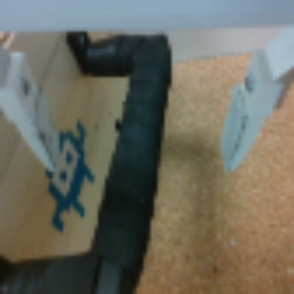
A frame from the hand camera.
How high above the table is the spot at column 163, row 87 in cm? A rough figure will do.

15

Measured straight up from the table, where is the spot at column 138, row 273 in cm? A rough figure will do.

14

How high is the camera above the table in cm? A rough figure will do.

32

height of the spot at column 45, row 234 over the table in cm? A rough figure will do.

12

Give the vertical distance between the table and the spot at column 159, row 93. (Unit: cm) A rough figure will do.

15

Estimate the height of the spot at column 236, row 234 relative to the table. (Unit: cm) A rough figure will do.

0

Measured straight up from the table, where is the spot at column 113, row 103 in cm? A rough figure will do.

7

